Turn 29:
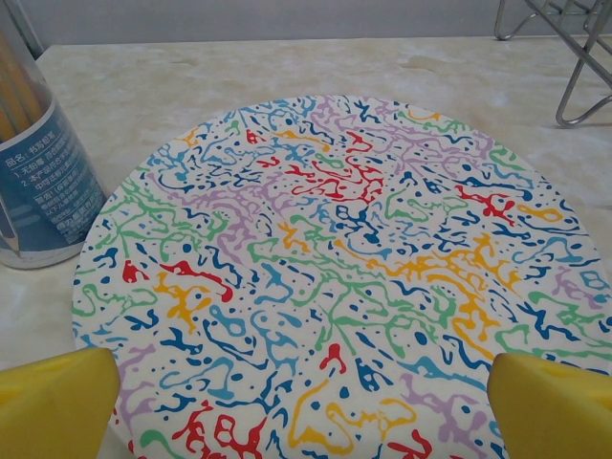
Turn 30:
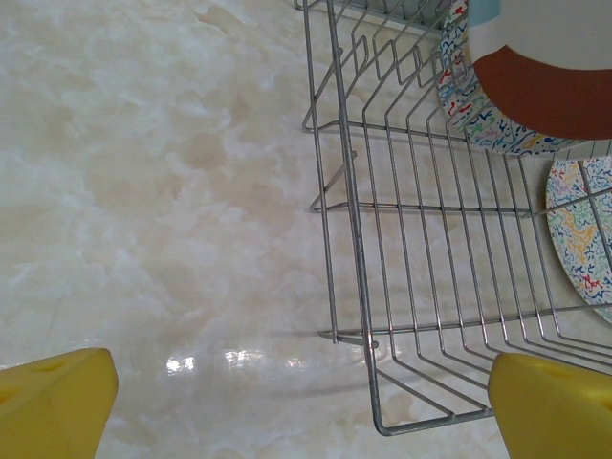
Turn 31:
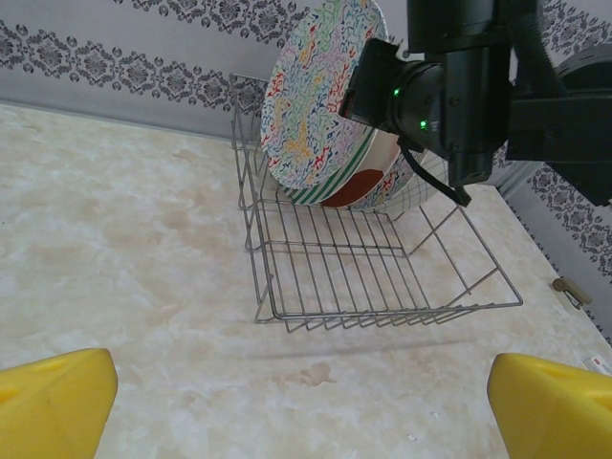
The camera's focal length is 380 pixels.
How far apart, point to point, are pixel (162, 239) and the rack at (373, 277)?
~31.2 cm
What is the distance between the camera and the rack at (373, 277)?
~57.9 cm
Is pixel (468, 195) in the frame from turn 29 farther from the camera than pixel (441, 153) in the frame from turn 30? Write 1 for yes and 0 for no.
0
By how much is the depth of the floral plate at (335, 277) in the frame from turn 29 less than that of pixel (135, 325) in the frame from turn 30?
8.6 cm
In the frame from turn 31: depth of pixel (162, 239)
~49.1 cm
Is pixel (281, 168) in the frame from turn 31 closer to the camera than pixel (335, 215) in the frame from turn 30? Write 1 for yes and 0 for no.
0
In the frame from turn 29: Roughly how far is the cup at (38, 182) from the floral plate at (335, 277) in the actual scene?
~14.3 cm
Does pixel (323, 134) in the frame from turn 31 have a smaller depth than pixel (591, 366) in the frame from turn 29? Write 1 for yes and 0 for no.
0
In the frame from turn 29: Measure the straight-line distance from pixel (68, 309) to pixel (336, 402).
~13.4 cm
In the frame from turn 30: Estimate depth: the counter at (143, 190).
~29.5 cm
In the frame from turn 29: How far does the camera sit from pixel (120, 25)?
~39.7 cm
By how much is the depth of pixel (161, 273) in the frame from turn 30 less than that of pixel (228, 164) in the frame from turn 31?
35.1 cm
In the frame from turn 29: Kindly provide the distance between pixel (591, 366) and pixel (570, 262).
~5.4 cm
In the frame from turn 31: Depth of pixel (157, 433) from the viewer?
~34.9 cm
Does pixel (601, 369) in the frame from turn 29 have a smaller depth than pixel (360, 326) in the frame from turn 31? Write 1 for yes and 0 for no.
1
